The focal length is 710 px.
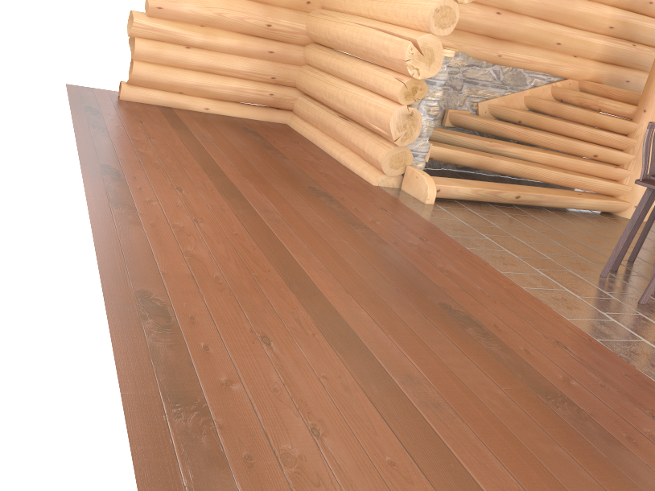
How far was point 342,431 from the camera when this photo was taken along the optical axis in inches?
119

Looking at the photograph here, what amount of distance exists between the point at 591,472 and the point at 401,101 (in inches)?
193

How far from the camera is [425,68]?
23.8 feet

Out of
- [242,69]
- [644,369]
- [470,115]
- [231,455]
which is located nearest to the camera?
[231,455]

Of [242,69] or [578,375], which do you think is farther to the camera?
[242,69]

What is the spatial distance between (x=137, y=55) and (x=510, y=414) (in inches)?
293

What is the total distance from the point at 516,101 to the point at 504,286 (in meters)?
4.74

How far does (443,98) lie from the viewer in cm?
886

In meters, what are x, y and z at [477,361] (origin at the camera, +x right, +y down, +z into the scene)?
(0.83, 0.64, 3.96)

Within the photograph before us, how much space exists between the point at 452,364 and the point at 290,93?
693cm

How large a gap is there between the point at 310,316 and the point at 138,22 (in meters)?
6.38

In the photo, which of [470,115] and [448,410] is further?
[470,115]

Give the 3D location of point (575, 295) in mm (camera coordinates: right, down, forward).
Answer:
(1892, 377, 5445)

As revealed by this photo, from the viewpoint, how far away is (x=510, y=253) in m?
6.16

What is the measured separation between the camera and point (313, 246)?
5.26 m

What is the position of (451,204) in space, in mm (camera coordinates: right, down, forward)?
(1310, -437, 7530)

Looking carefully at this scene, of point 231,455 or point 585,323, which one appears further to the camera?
point 585,323

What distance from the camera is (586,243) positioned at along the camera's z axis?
7085mm

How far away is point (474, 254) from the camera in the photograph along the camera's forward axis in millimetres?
5915

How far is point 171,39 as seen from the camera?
9303 mm

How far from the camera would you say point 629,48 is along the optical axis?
9531mm

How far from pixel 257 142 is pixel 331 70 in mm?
1430

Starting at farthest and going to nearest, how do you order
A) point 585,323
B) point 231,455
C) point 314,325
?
point 585,323
point 314,325
point 231,455
